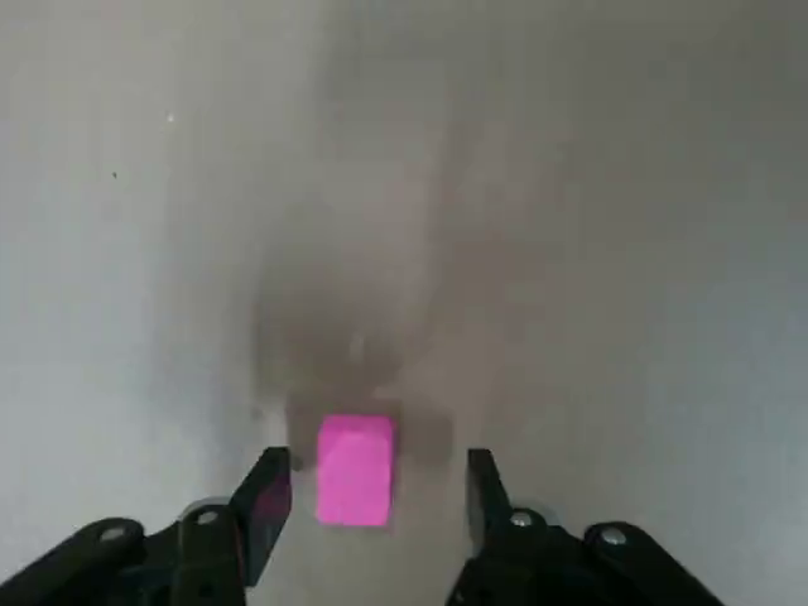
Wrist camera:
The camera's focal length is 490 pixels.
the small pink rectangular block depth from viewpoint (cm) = 15
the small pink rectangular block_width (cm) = 2
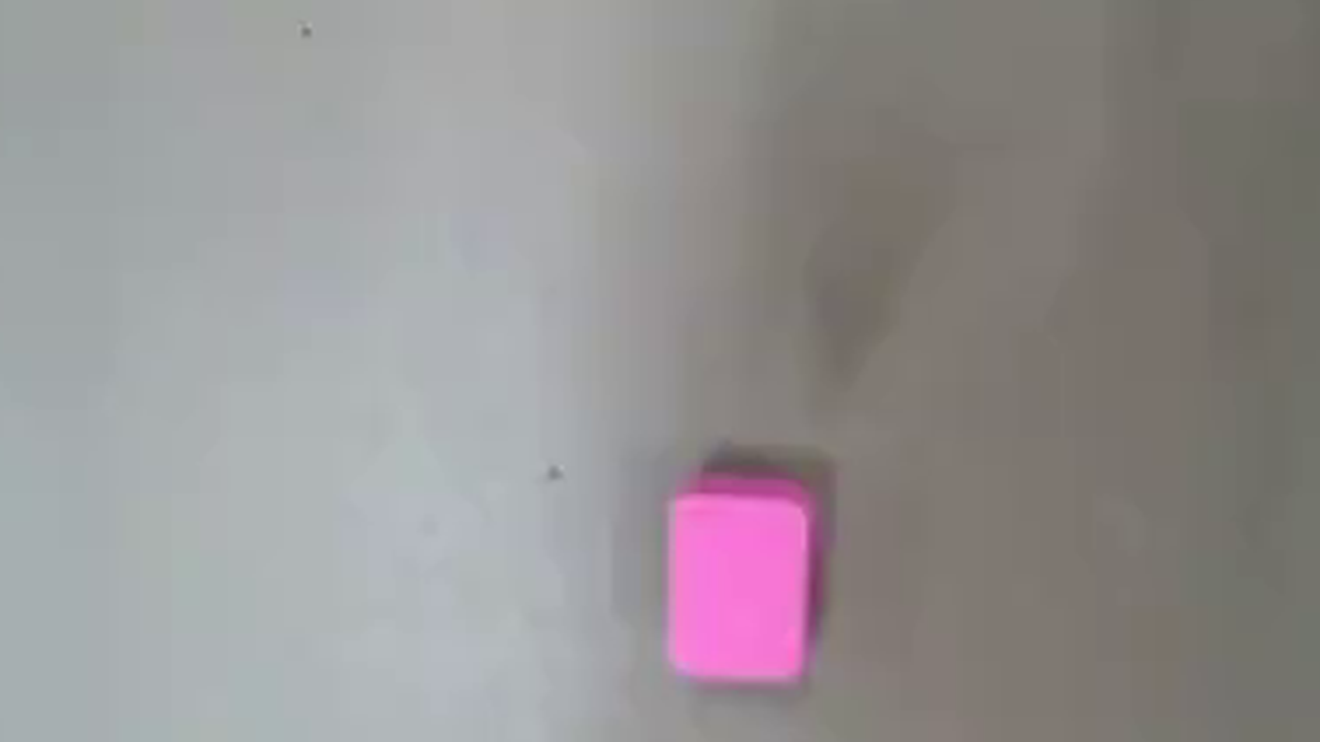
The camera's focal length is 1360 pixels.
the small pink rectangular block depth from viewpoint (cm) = 23
